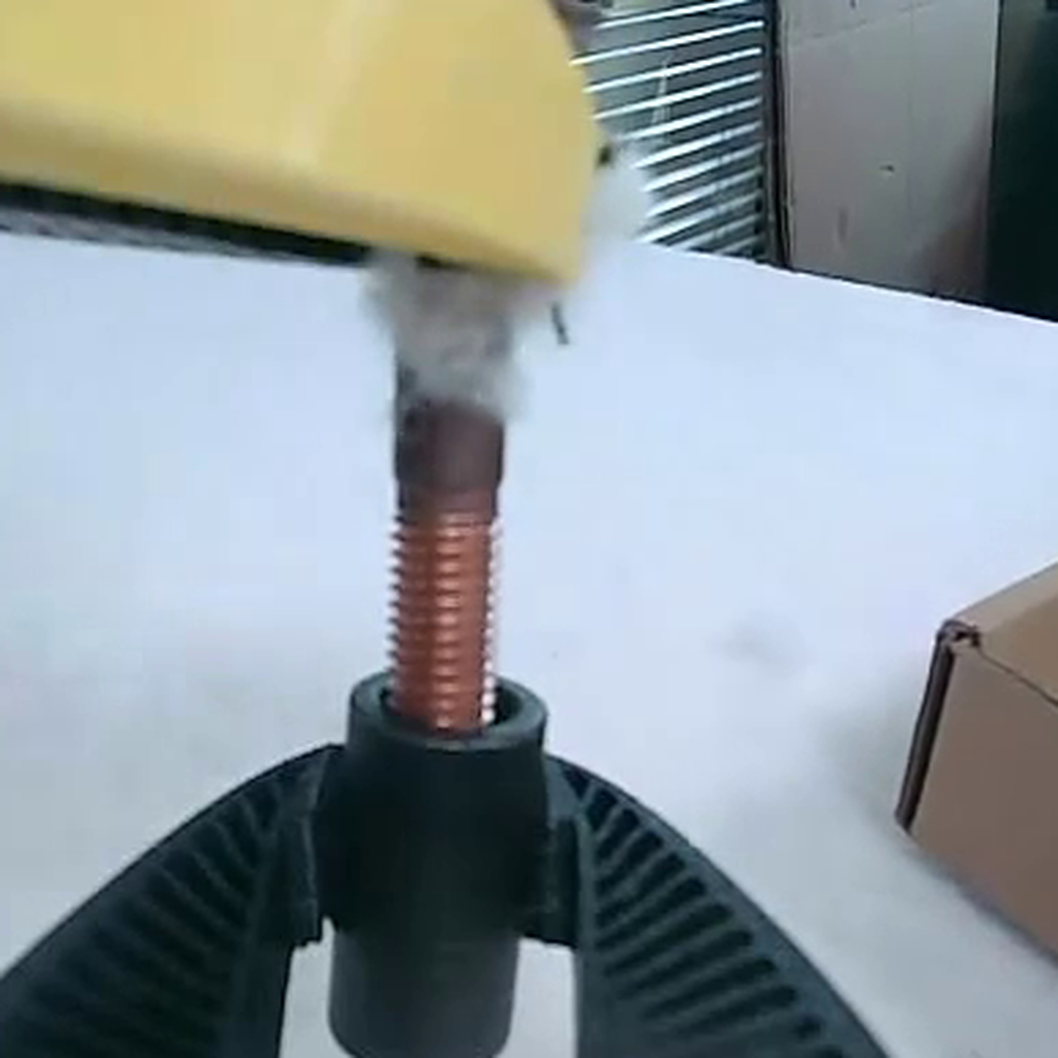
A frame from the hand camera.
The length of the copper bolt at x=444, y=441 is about 0.030 m.
